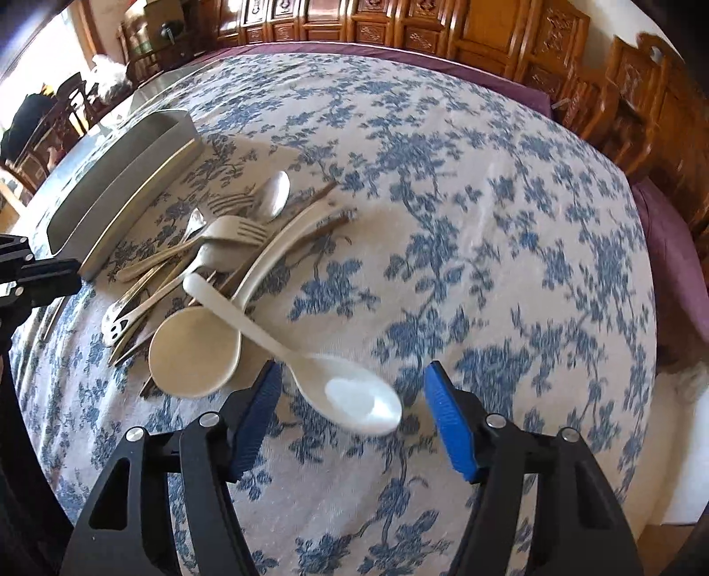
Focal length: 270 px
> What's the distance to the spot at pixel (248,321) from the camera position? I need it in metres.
roughly 0.152 metres
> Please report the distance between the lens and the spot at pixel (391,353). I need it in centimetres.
roughly 15.4 centimetres
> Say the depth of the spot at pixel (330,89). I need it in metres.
roughly 0.297 metres
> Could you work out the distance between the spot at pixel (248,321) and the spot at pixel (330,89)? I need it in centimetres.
roughly 34.0 centimetres
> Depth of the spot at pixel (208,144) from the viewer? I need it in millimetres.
roughly 250 millimetres
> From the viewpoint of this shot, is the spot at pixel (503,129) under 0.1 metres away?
no
